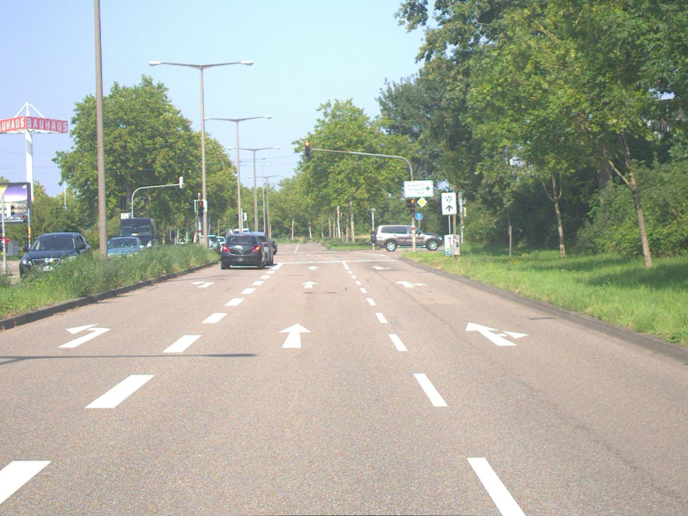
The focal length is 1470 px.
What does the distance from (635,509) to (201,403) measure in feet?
19.3

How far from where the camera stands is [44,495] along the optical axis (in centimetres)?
853

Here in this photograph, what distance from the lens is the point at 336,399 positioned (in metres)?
13.6

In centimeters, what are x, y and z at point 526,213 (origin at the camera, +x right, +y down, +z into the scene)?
(912, -221, 7337)

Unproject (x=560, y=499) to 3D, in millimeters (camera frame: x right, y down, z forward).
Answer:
(1238, 1373, 8437)

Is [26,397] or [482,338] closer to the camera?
[26,397]

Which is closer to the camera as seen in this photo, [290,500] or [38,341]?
[290,500]

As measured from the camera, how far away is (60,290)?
29237mm

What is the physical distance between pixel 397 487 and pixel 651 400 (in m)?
4.66

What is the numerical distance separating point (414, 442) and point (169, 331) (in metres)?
12.2

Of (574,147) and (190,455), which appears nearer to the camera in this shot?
(190,455)

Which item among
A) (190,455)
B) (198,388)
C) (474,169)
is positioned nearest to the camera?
(190,455)

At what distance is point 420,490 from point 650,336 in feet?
37.1

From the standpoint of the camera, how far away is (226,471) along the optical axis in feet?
31.0

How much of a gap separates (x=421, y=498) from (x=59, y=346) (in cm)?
1172

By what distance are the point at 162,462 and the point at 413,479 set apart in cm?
181

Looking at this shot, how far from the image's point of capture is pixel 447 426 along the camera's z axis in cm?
1146

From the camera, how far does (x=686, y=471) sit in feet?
30.7

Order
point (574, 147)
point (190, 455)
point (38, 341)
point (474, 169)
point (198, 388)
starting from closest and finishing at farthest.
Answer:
point (190, 455), point (198, 388), point (38, 341), point (574, 147), point (474, 169)

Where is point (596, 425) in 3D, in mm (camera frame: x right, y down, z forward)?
(1958, 1289, 11444)

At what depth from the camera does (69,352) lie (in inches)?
733

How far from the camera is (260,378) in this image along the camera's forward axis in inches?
607

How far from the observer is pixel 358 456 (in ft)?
33.2
